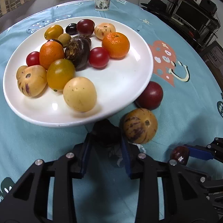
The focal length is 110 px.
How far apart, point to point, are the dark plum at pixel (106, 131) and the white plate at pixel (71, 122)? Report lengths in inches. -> Approximately 1.5 in
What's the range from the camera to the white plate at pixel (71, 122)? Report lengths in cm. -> Approximately 9.1 cm
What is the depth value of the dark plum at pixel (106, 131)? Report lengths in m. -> Approximately 0.110 m
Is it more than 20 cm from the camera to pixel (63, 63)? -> No
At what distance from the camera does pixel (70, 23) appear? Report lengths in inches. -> Approximately 6.6 in
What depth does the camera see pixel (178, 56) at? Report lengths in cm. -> Approximately 20.9 cm
